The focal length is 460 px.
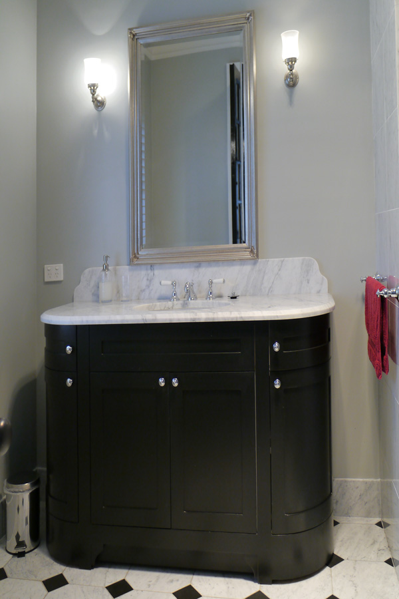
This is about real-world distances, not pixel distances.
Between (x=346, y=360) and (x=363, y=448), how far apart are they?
410 millimetres

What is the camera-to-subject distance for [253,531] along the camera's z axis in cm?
162

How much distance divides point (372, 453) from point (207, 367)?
100 centimetres

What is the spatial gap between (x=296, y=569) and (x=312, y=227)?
1385mm

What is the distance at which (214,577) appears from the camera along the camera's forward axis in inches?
66.1

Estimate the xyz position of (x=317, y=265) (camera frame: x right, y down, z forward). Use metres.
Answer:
(0.54, -0.16, 2.10)

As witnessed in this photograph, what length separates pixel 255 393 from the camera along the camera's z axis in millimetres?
1616

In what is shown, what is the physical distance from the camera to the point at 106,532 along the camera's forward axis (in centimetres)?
171

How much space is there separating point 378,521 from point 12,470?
65.8 inches

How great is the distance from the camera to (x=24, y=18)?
221 cm

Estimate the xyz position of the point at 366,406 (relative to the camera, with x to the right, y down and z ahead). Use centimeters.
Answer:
(76, 49, 210)

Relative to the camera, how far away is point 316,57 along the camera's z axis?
209cm

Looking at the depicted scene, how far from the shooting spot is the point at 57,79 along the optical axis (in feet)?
7.63

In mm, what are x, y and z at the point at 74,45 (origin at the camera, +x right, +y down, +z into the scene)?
(-625, -1271, 2307)

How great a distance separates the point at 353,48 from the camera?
6.73 feet

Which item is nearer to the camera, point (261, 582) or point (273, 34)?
point (261, 582)

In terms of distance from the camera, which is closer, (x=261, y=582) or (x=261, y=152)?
(x=261, y=582)

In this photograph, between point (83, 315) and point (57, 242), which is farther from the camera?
point (57, 242)

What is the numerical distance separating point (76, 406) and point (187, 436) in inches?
17.0

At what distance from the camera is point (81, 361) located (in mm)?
1713

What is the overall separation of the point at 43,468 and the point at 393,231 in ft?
6.46
